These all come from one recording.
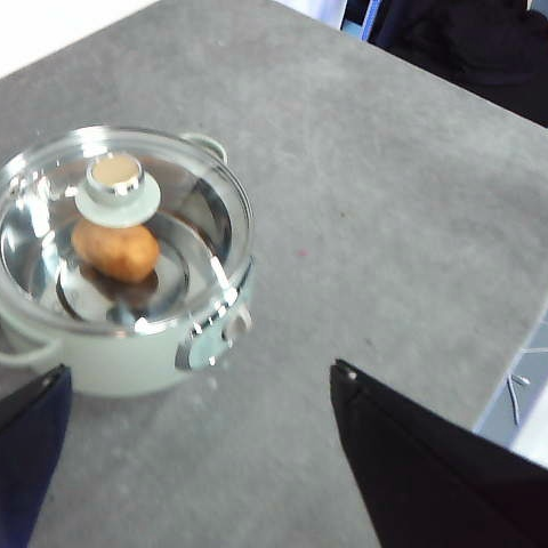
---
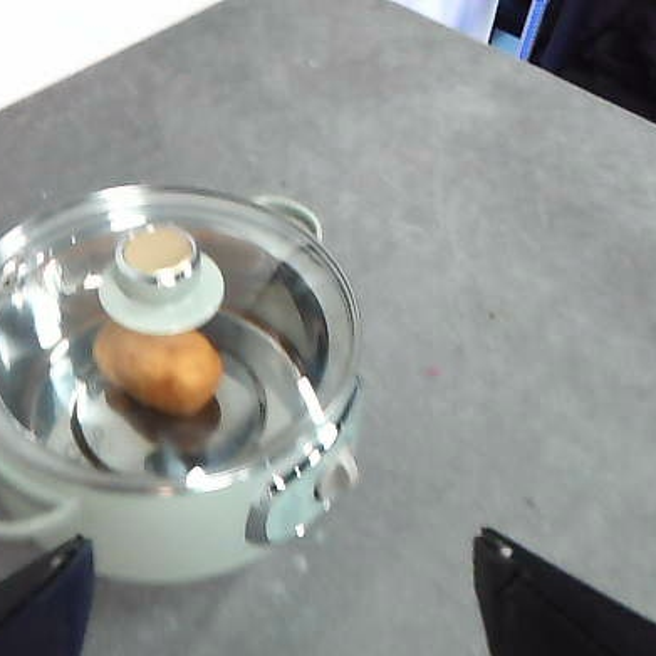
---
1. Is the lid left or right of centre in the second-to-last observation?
left
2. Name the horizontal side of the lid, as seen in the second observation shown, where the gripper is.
right
